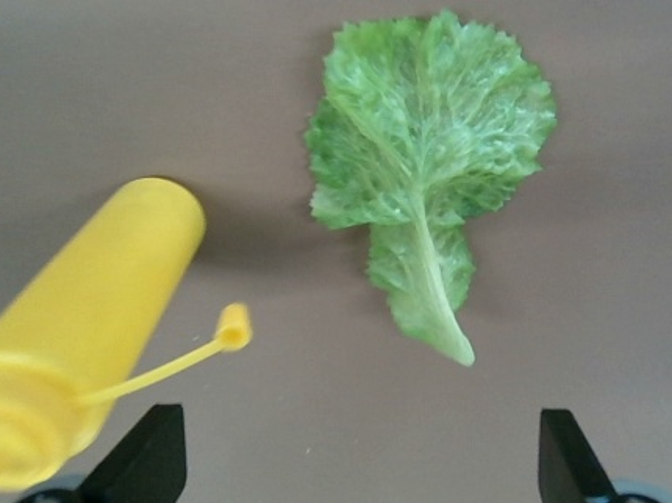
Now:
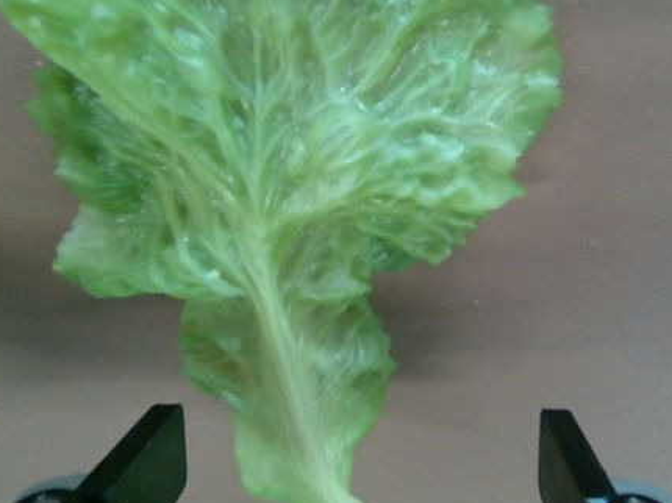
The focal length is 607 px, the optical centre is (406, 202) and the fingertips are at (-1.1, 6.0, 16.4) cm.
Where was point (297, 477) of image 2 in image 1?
[434, 317]
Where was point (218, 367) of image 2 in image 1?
[389, 266]
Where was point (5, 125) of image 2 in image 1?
[285, 145]
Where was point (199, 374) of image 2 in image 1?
[378, 271]
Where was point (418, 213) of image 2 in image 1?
[487, 183]
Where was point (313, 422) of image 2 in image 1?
[442, 288]
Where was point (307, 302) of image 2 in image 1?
[436, 227]
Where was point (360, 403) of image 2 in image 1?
[458, 288]
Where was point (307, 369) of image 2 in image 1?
[436, 262]
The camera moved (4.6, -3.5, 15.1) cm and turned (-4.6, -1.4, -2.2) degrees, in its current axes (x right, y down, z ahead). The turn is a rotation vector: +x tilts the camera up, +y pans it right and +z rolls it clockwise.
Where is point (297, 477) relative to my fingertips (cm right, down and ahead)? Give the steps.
Match in image 1: (434, 317)
Lens distortion: small
Without the rotation = (434, 317) rotated by (4.6, 1.4, 2.2) degrees = (445, 269)
Disparity in y = 269 − 477 = -208 px
Pixels from centre = 269 − 202 = 67 px
Depth = (focal length × move down − pixels from centre × move ahead) / disparity = (607 × (-3.5) − 67 × 15.1) / (-208) = (-2124.5 − 1011.7) / (-208) = -3136.2 / (-208) = 15.1 cm
Right of the camera = (x − centre x) × depth / focal length = (297 − 406) × 15.1 / 607 = -2.7 cm
Down from the camera = (y − centre y) × depth / focal length = (477 − 202) × 15.1 / 607 = 6.8 cm
From the fingertips = (right, down, depth) − fingertips = (-2.7, 6.8, 15.1) − (-1.1, 6.0, 16.4) = (-1.6, 0.8, -1.3) cm
Would the fingertips close on that exact spot? yes
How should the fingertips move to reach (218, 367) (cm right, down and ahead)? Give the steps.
Match in image 1: (389, 266)
Lens distortion: small
Without the rotation = (389, 266) rotated by (4.6, 1.4, 2.2) degrees = (402, 217)
Disparity in x = 402 − 218 = 184 px
Pixels from centre = 402 − 406 = -4 px
Depth = (focal length × move right − pixels from centre × move ahead) / disparity = (607 × 4.6 − (-4) × 15.1) / 184 = (2792.2 − (-60.4)) / 184 = 2852.6 / 184 = 15.5 cm
Right of the camera = (x − centre x) × depth / focal length = (218 − 406) × 15.5 / 607 = -4.8 cm
Down from the camera = (y − centre y) × depth / focal length = (367 − 202) × 15.5 / 607 = 4.2 cm
From the fingertips = (right, down, depth) − fingertips = (-4.8, 4.2, 15.5) − (-1.1, 6.0, 16.4) = (-3.7, -1.8, -0.9) cm
Would the fingertips close on that exact spot? no
